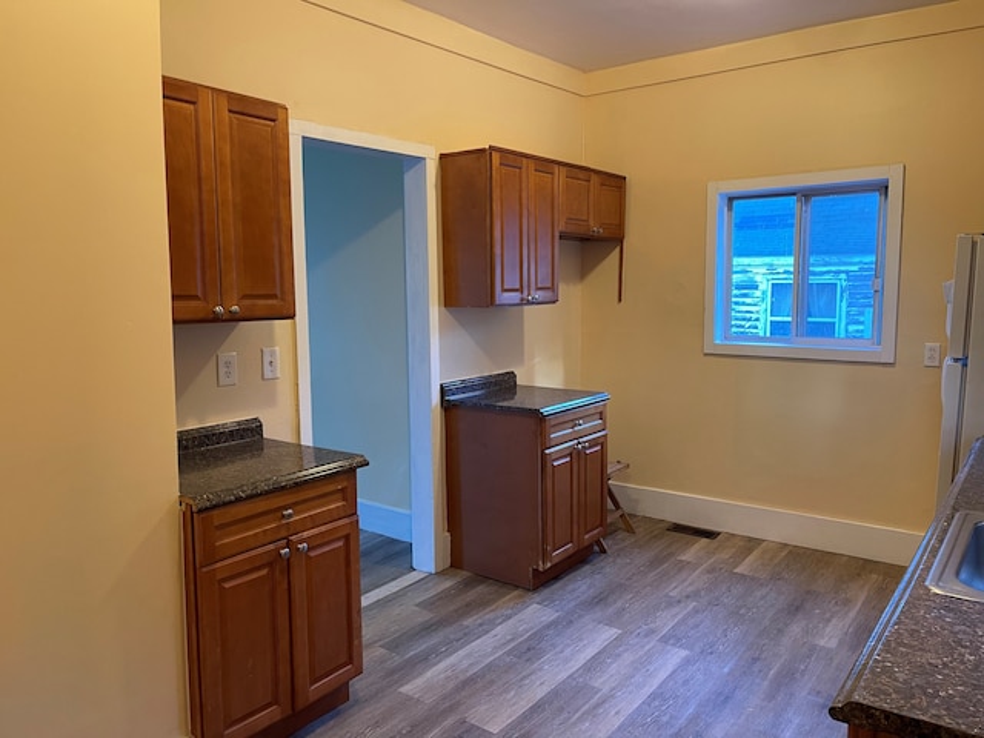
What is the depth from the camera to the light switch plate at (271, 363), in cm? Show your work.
Edge pixels: (270, 347), (271, 379)
Real size parallel to the image plane ~ 12.9 cm
Size in the image = sqrt((271 - 270)**2 + (379 - 347)**2) = 32 px
Focal length ~ 740 px
Depth = focal length * real size / size in the image = 740 * 12.9 / 32 = 298.3 cm
